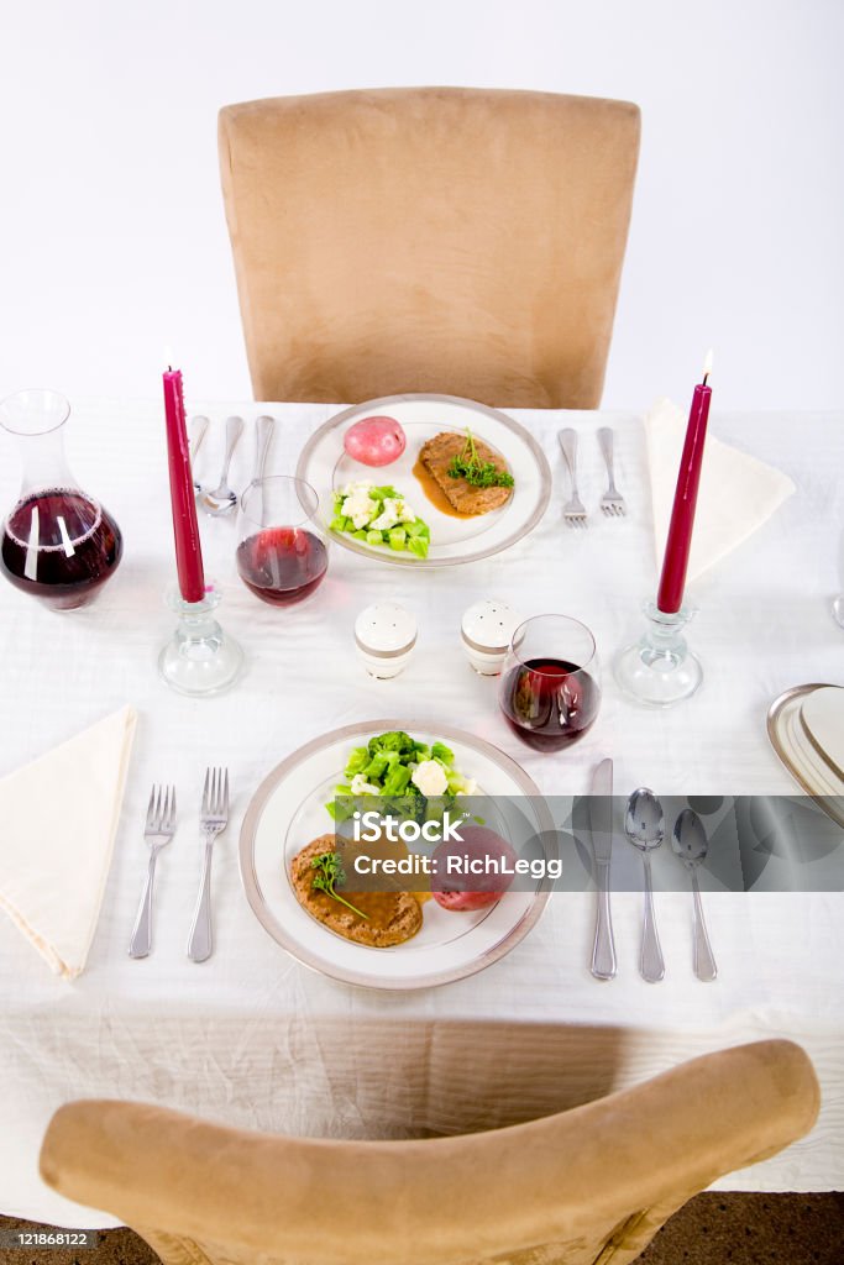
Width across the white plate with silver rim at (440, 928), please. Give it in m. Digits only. 0.27
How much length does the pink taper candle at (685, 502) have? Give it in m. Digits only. 0.23
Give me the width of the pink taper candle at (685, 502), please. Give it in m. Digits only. 0.02
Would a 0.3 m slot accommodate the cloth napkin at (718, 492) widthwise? yes
